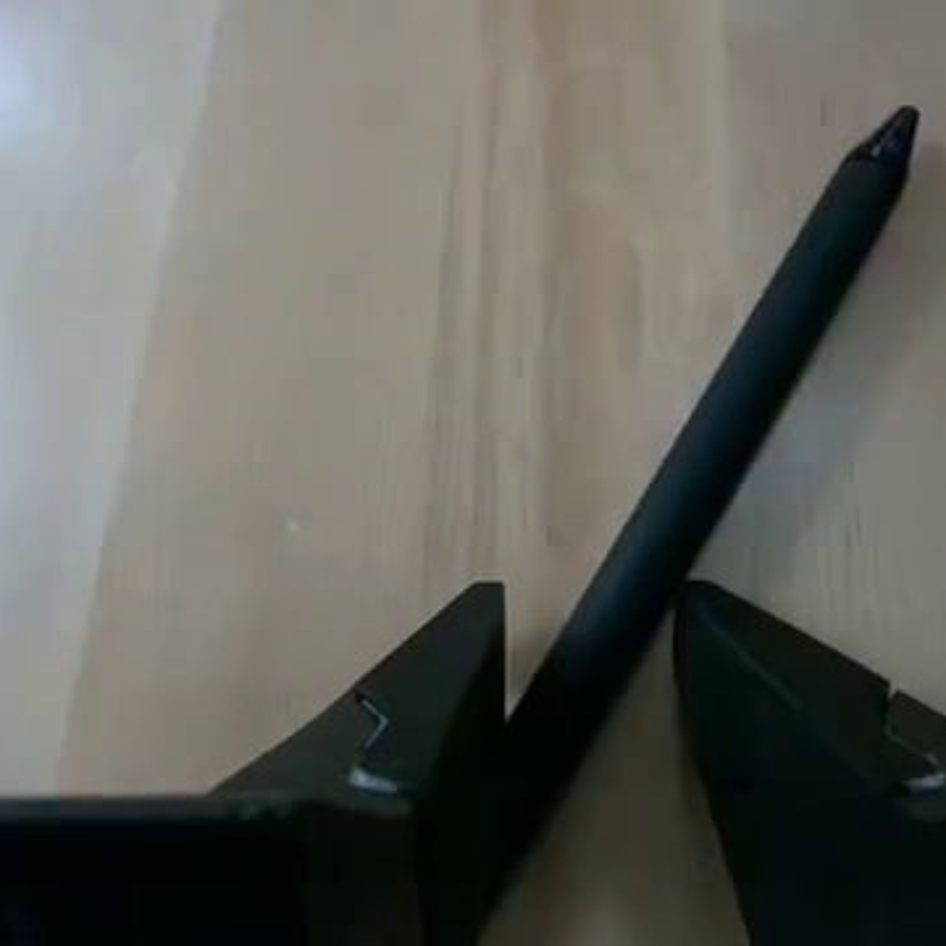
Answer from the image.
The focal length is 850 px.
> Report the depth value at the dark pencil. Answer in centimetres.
Around 9.4cm.
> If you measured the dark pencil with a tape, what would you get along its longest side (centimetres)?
Around 10.0cm.
